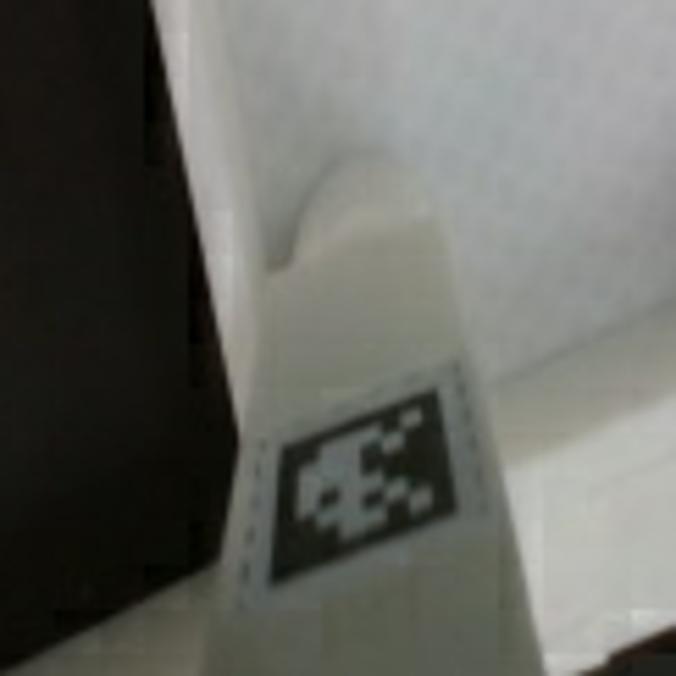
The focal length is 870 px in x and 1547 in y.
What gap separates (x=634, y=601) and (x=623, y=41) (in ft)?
0.209

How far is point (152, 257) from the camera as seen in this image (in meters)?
0.184

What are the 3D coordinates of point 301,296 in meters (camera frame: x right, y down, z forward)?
(-0.006, -0.004, 0.142)

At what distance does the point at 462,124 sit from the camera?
17.8 centimetres

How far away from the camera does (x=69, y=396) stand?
190mm

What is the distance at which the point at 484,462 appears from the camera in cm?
9.7

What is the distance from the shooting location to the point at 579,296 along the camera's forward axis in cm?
18.4

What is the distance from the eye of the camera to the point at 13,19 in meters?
0.176

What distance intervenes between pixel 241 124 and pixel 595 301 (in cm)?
7.7

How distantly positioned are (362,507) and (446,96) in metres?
0.093

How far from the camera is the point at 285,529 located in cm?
8.7

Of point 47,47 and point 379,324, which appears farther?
point 47,47

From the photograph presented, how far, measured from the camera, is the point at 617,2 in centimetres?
17.3

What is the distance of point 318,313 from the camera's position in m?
0.136

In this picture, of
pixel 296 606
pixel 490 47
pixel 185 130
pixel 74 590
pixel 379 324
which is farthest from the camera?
pixel 74 590

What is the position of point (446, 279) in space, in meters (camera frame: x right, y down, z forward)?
(0.017, -0.005, 0.133)

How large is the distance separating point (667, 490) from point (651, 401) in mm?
11

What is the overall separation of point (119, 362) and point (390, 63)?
0.220 feet

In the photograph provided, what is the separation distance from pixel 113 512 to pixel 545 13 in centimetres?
10.9

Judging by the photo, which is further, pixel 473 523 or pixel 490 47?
pixel 490 47

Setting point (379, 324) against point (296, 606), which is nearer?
point (296, 606)

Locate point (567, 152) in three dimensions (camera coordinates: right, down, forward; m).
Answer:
(0.048, -0.022, 0.179)

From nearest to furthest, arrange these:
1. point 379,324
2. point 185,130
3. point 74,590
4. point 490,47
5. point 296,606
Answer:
1. point 296,606
2. point 379,324
3. point 185,130
4. point 490,47
5. point 74,590
